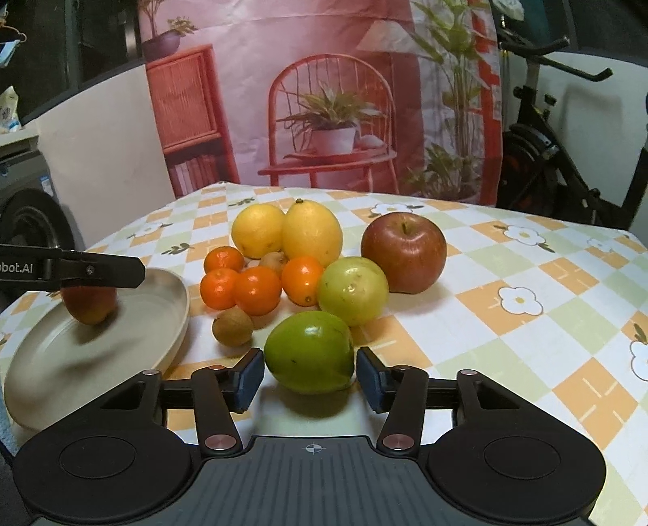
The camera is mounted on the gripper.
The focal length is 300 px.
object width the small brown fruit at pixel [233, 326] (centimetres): 2.6
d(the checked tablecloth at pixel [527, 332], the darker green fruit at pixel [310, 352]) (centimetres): 15.6
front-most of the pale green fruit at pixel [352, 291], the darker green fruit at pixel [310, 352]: darker green fruit
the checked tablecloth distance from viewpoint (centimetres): 17.0
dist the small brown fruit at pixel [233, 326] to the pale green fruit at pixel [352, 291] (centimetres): 7.9
